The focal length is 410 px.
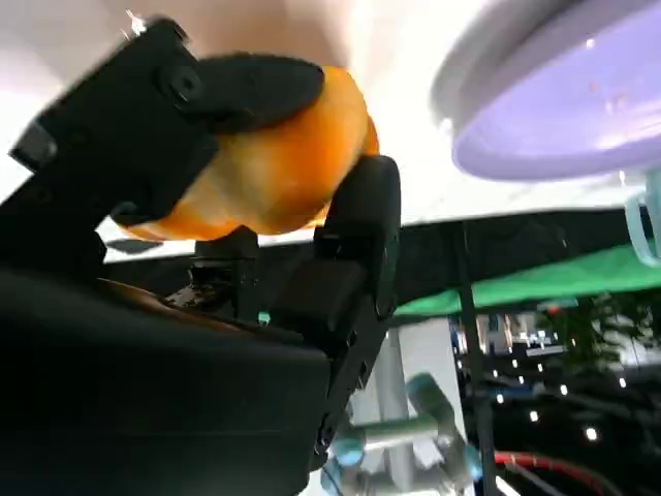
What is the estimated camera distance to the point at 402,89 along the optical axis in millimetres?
193

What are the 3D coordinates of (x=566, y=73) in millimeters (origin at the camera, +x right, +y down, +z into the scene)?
(109, -83, 186)

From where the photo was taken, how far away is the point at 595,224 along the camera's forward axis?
0.788 metres

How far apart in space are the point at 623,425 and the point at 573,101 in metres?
5.017

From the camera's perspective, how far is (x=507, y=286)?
79.6cm

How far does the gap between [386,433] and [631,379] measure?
396.2cm

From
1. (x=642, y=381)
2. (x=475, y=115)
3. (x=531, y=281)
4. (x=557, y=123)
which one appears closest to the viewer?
(x=475, y=115)

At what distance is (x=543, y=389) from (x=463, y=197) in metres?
4.712

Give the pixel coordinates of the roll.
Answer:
(263, 164)

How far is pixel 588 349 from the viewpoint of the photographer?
3820mm

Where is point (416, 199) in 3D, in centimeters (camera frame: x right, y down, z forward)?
(8.3, -5.0, 39.4)

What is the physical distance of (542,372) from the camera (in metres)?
4.307

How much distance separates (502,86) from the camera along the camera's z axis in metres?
0.159

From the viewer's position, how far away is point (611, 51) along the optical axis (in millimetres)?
174

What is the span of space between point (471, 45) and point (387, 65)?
0.113ft

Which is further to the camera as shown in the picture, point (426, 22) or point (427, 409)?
point (427, 409)

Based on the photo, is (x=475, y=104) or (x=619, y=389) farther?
(x=619, y=389)

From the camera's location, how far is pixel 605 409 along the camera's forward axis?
13.259 ft

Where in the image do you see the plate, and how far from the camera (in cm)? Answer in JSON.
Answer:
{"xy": [569, 113], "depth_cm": 22.4}
